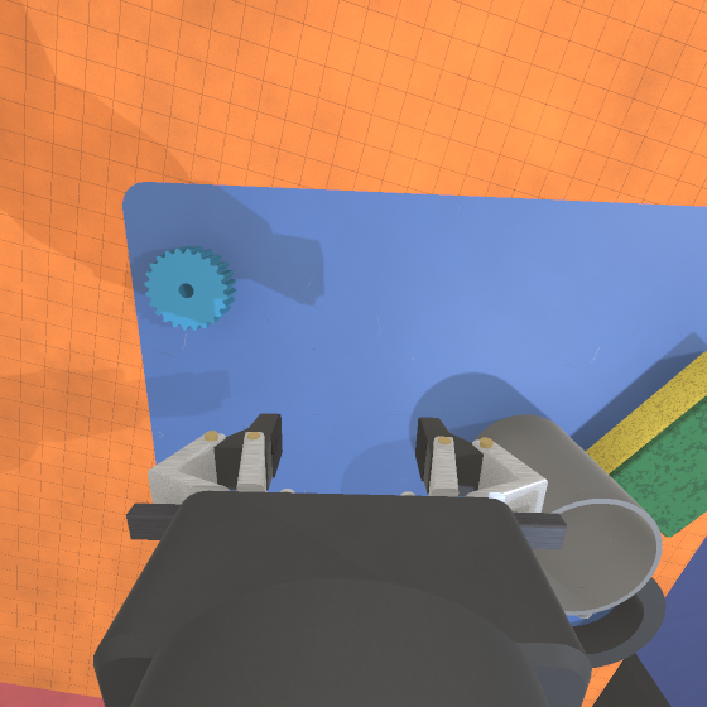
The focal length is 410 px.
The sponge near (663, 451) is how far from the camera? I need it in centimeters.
Depth: 25.9cm.
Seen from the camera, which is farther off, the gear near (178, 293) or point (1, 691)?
Farther: point (1, 691)
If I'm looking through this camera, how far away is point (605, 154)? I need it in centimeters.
Estimated at 23.6cm.
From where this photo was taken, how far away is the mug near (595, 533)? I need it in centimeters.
Looks like 25.8cm.
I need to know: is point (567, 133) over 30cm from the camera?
Nope
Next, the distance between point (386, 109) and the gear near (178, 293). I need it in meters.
Roughly 0.158m.
